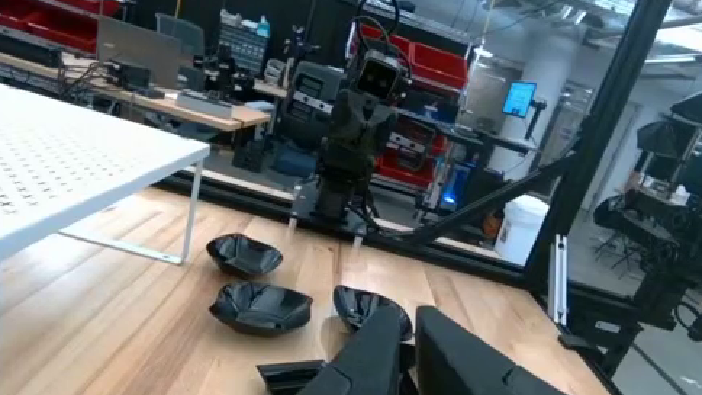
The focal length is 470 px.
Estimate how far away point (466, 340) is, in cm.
8.4
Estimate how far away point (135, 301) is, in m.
0.433
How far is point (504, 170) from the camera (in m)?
3.434
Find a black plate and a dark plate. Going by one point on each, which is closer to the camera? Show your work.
Black plate: pixel (264, 310), depth ≈ 44.0 cm
Dark plate: pixel (357, 302), depth ≈ 51.7 cm
Comparison: 44.0 < 51.7
Closer: black plate
